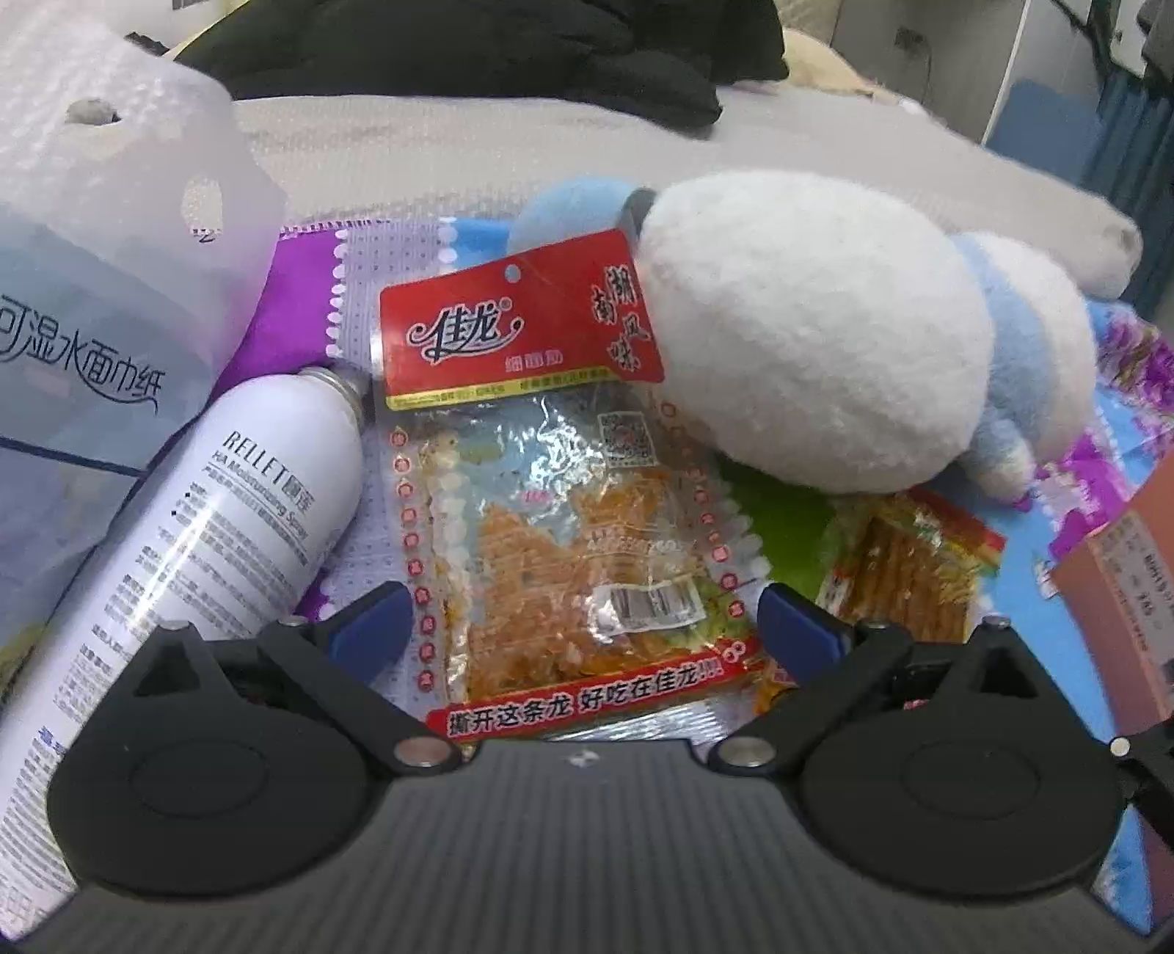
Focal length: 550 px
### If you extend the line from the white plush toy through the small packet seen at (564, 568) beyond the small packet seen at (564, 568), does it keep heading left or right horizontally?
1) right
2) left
2)

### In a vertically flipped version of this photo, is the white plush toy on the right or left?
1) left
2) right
2)

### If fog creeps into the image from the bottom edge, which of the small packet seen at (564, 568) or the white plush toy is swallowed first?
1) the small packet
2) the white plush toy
1)

